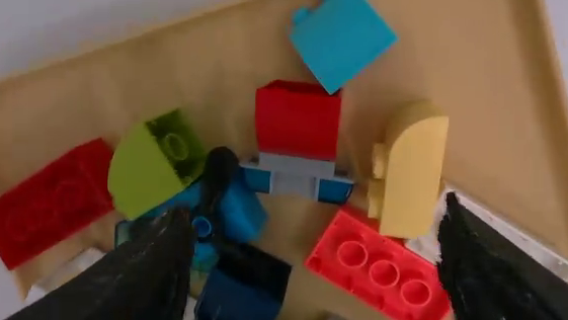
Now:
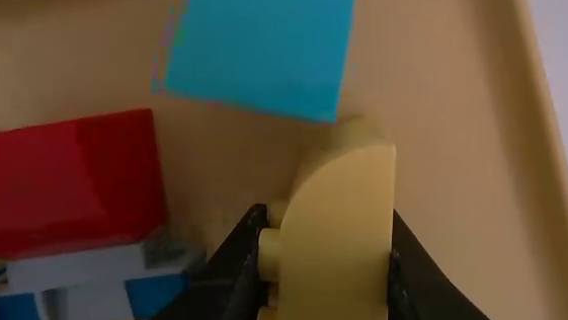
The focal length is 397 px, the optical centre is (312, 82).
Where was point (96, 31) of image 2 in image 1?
[278, 22]
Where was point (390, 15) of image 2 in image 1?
[457, 6]
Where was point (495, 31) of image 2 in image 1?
[524, 14]
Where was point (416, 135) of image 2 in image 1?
[474, 79]
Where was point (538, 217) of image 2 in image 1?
[550, 127]
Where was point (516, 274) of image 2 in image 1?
[536, 162]
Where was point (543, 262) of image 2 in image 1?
[552, 154]
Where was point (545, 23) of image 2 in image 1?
[557, 7]
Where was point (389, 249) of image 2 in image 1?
on the gripper
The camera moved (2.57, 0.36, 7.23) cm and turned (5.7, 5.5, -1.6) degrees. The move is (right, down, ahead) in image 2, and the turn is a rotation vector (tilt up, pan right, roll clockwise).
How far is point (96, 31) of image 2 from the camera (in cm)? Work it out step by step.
Match in image 1: (278, 22)
Lens distortion: small
With the camera's turn undone = (278, 22) rotated by (-5.7, -5.5, 1.6) degrees = (241, 60)
Disparity in x = 241 - 96 = 145 px
Pixels from centre = 241 - 312 = -71 px
Depth = (focal length · move right - pixels from centre · move ahead) / disparity = (397 · 2.57 - (-71) · 7.23) / 145 = (1020.29 - (-513.33)) / 145 = 1533.62 / 145 = 10.6 cm
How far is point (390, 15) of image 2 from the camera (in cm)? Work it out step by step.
Match in image 1: (457, 6)
Lens distortion: small
With the camera's turn undone = (457, 6) rotated by (-5.7, -5.5, 1.6) degrees = (415, 51)
Disparity in y = 51 - 15 = 36 px
Pixels from centre = 51 - 82 = -31 px
Depth = (focal length · move down - pixels from centre · move ahead) / disparity = (397 · 0.36 - (-31) · 7.23) / 36 = (142.92 - (-224.13)) / 36 = 367.05 / 36 = 10.2 cm
